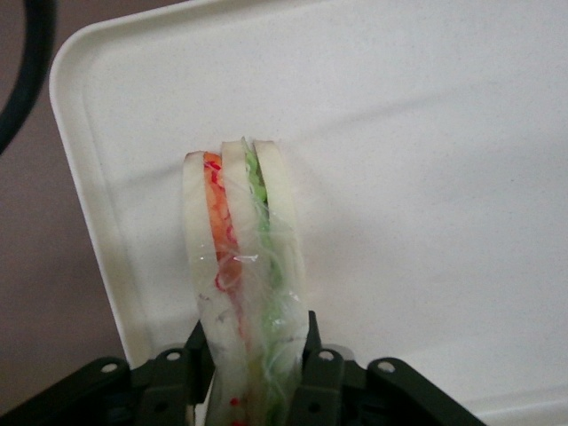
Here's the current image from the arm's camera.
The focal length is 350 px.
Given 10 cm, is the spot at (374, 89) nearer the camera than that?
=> Nope
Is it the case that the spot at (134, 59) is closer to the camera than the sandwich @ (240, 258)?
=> Nope
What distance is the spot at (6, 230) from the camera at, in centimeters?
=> Somewhere near 20.1 cm.
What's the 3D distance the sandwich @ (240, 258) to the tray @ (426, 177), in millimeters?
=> That's roughly 118 mm.
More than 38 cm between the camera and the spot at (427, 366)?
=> Nope
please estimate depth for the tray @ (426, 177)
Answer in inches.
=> Close to 7.4 in.
